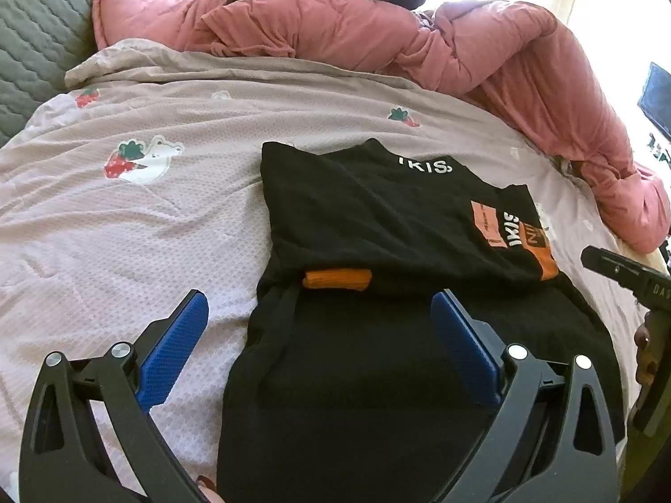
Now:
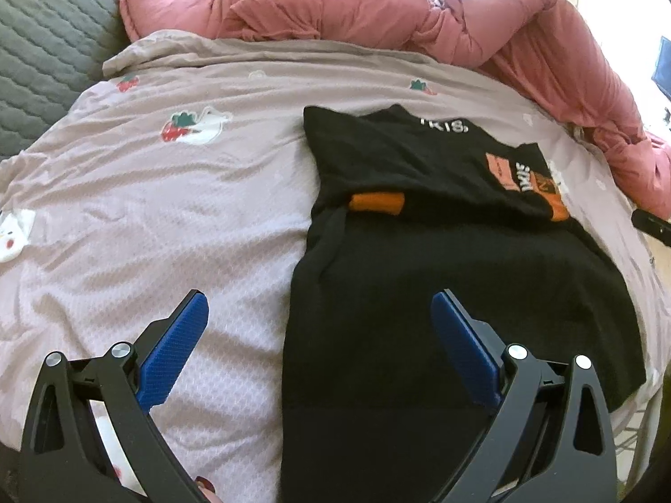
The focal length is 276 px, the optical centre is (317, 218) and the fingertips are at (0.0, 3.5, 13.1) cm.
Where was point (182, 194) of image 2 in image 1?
[115, 252]
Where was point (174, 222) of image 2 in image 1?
[104, 289]
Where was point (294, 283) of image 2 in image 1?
[226, 396]
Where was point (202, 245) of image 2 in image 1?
[131, 324]
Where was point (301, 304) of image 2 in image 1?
[235, 425]
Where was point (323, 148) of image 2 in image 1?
[280, 202]
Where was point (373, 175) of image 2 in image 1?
[336, 243]
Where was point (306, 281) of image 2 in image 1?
[241, 396]
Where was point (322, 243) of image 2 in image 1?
[264, 341]
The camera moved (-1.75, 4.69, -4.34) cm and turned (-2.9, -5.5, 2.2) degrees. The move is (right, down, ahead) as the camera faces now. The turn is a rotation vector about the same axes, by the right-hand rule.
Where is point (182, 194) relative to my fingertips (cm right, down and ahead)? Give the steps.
Match in image 1: (115, 252)
Lens distortion: too large to triangulate
Depth by eye ≈ 24.1 cm
Right of the camera ≈ -12.9 cm
Down from the camera ≈ -2.3 cm
Offset = (right, down, depth) - fingertips = (-12.9, -2.3, 24.1) - (0.0, 3.5, 13.1) = (-12.9, -5.8, 11.0) cm
Would the fingertips close on that exact spot? no
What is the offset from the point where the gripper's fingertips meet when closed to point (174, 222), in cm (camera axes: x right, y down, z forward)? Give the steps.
Match in image 1: (104, 289)
Lens distortion: too large to triangulate
Depth by eye ≈ 21.6 cm
Right of the camera ≈ -12.4 cm
Down from the camera ≈ 0.3 cm
Offset = (right, down, depth) - fingertips = (-12.4, 0.3, 21.6) - (0.0, 3.5, 13.1) = (-12.4, -3.2, 8.5) cm
Would the fingertips close on that exact spot? no
